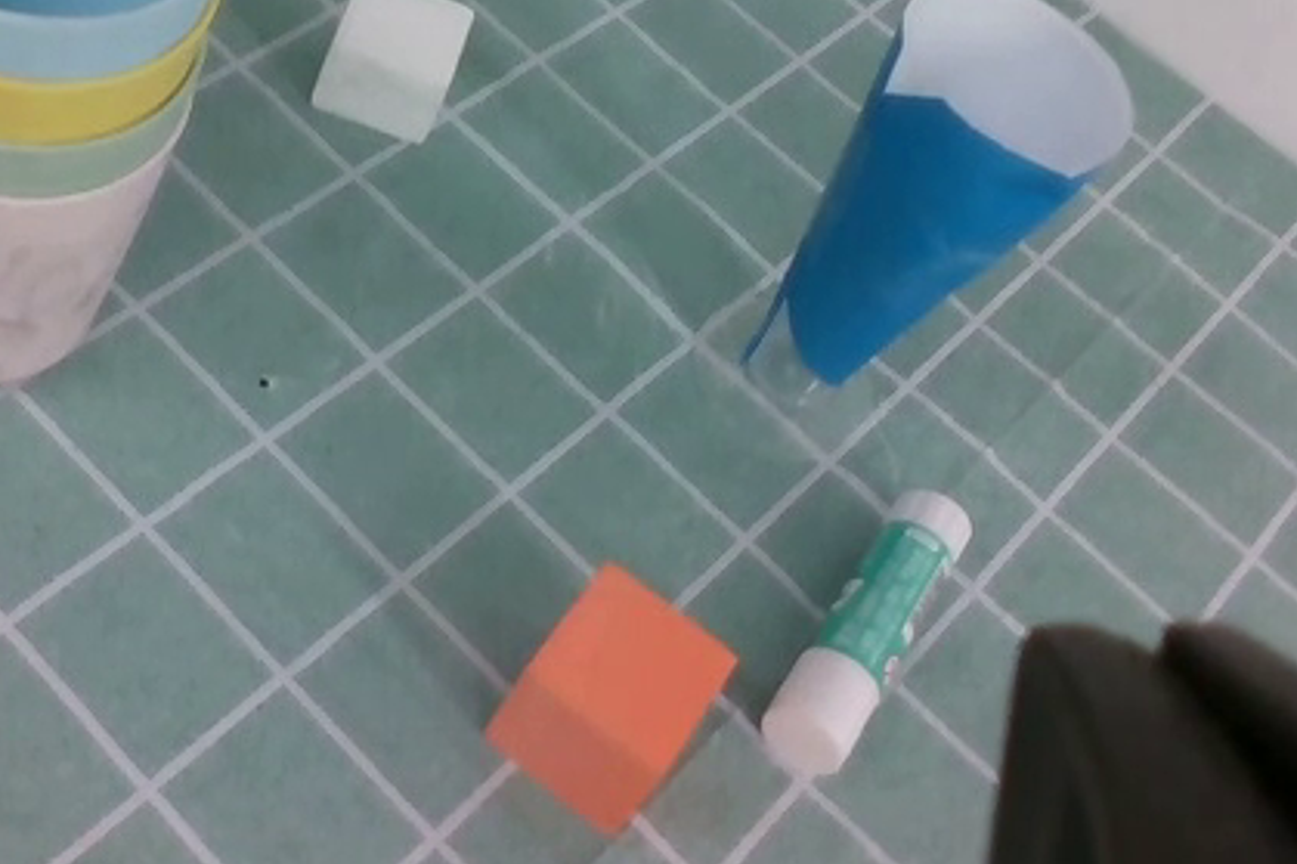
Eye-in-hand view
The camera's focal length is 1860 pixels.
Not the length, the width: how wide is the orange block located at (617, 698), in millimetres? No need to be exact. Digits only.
36

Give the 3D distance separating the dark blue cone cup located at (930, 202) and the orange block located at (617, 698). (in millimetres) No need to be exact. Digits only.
130

